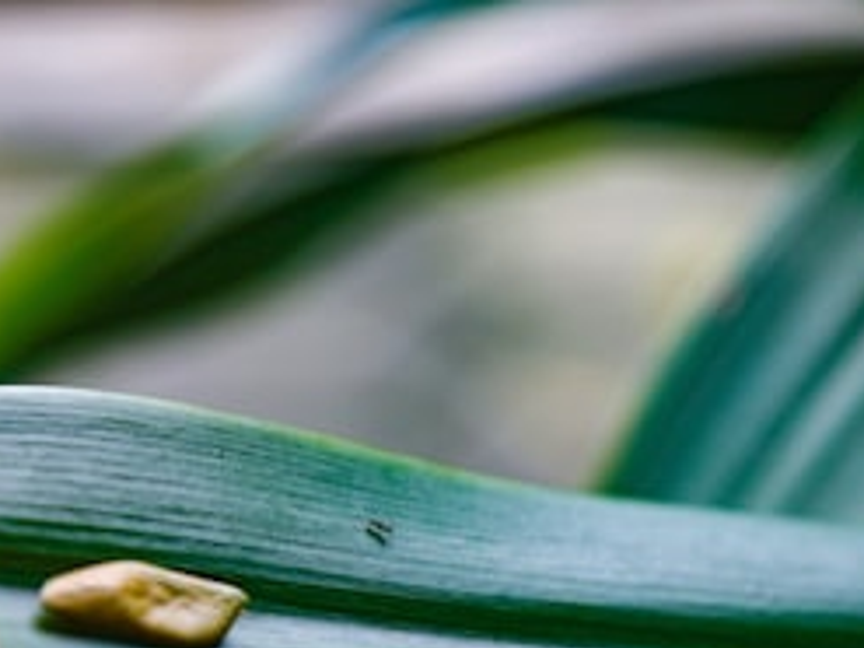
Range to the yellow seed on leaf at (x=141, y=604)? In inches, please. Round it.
around 7 in

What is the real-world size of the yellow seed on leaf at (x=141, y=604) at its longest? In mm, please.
around 10 mm

